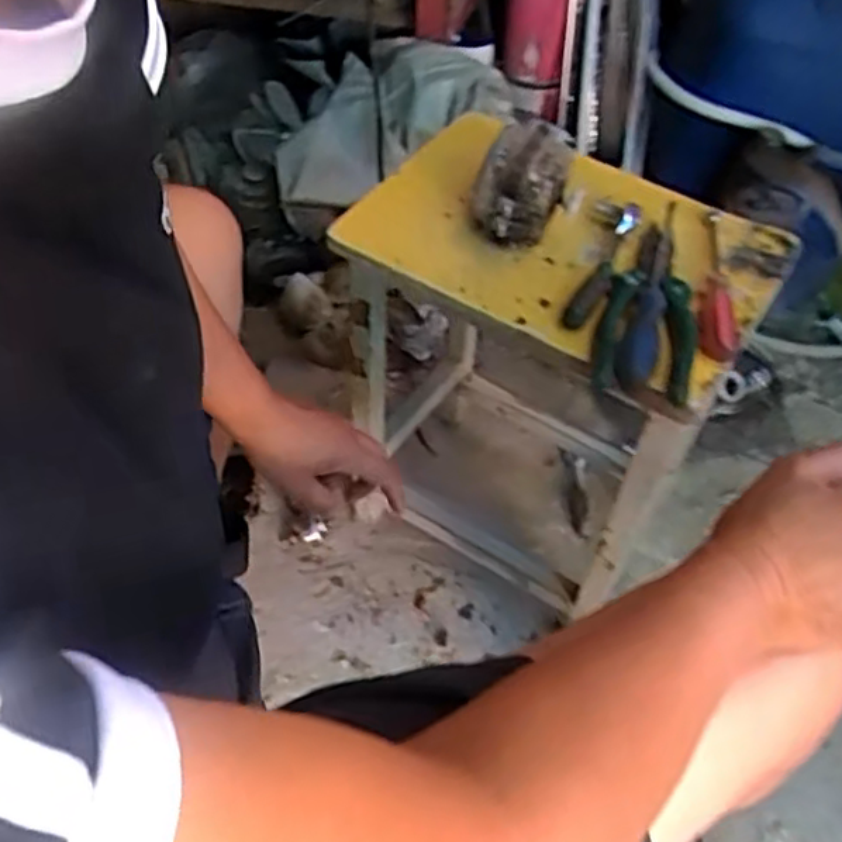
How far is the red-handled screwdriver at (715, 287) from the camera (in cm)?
69.7
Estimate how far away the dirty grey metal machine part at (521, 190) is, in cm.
69.2
